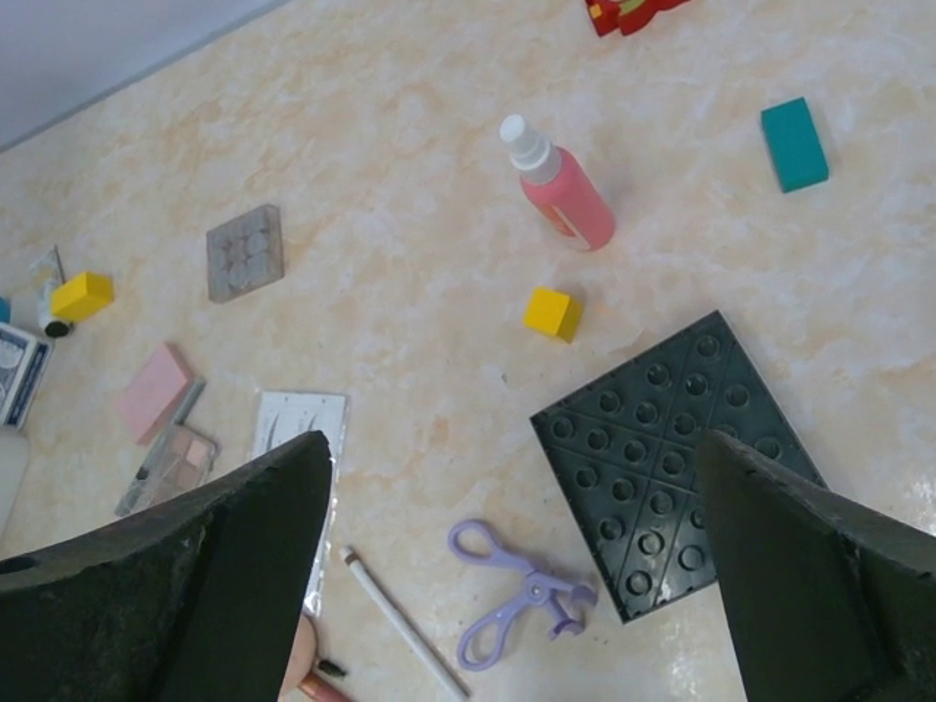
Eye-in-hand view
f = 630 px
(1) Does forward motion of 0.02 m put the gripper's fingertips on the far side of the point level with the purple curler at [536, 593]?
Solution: No.
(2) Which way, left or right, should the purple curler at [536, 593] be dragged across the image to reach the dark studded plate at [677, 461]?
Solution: Right.
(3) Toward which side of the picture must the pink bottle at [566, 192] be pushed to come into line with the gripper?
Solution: Left.
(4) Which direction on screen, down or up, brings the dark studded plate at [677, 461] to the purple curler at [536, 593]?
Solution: Down.
